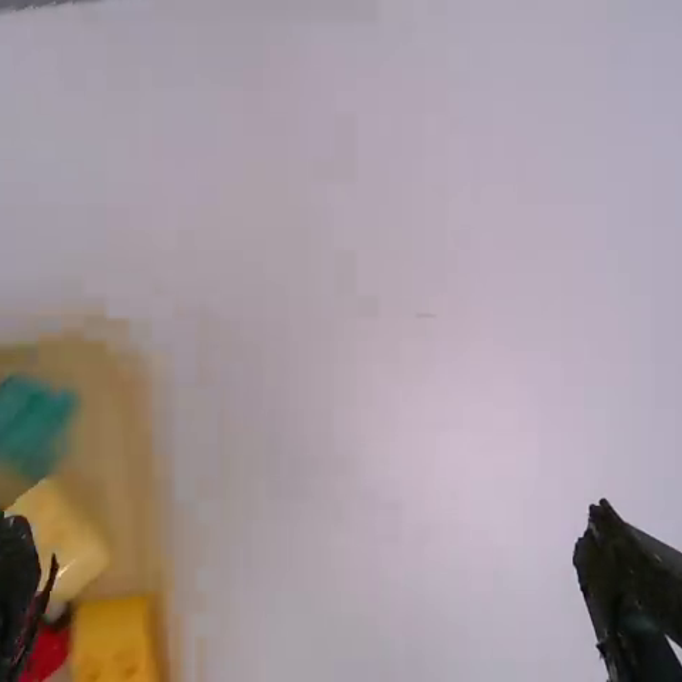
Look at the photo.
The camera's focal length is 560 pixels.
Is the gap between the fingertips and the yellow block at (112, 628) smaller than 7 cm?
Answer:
No
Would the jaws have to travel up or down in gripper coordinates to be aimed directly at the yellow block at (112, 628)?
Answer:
Down
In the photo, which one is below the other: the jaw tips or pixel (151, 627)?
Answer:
Pixel (151, 627)
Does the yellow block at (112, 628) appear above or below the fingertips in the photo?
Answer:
Below
